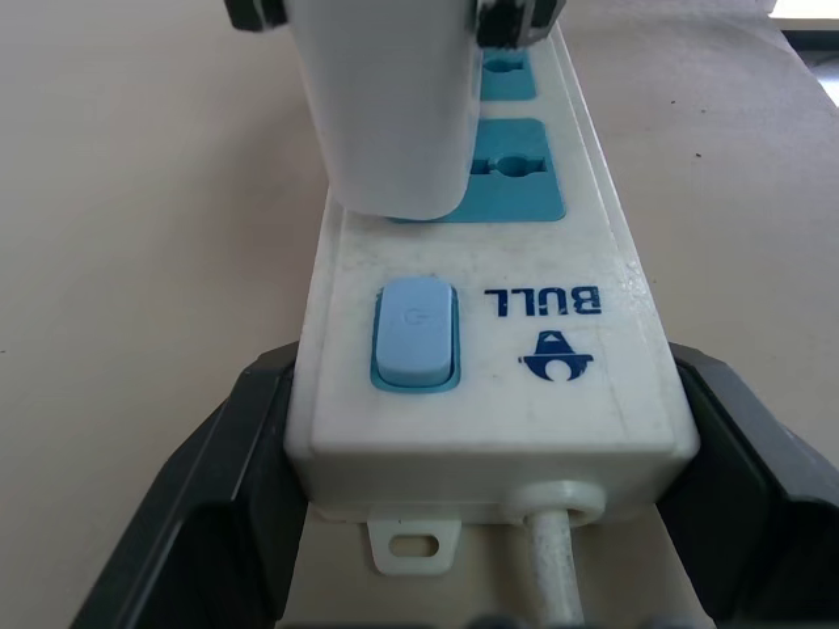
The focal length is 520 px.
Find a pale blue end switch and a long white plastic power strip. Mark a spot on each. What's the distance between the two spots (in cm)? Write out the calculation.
Pale blue end switch: at (416, 334), depth ~ 7.6 cm
Long white plastic power strip: at (525, 380), depth ~ 7.5 cm
Difference in the image plane ~ 1.7 cm
Depth difference = 7.6 - 7.5 = 0.1 cm
Distance = sqrt(difference in the image plane**2 + depth difference**2) = sqrt(1.7**2 + 0.1**2) = 1.7 cm
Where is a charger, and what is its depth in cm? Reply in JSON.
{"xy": [387, 106], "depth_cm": 7.0}
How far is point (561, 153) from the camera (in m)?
0.107
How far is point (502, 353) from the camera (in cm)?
7.8
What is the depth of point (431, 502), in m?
0.081
